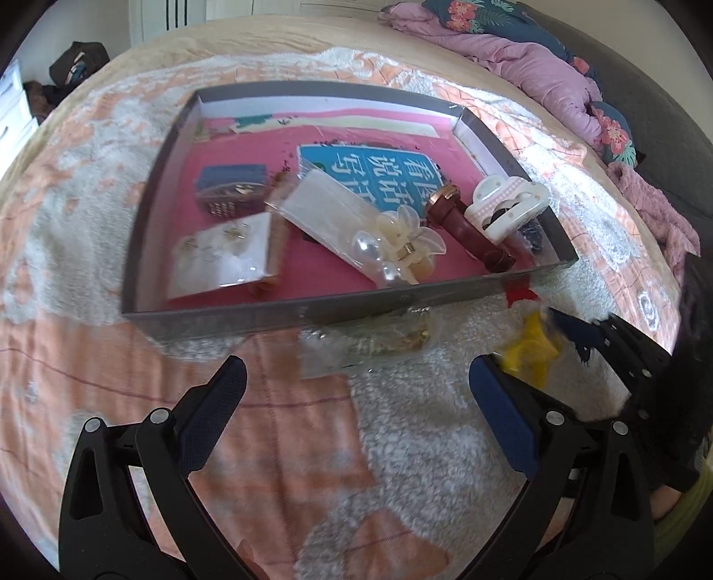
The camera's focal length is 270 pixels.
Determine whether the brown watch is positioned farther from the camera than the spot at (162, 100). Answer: No
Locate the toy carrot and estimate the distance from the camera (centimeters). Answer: I don't see the toy carrot anywhere in the frame.
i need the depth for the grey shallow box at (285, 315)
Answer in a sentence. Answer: The distance between the lens and the grey shallow box at (285, 315) is 11.5 cm.
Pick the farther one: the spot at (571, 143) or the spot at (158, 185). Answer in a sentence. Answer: Comparing the spot at (571, 143) with the spot at (158, 185), the object at greater depth is the spot at (571, 143).
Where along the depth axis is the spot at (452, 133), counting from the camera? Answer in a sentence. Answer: The depth of the spot at (452, 133) is 28.7 cm.
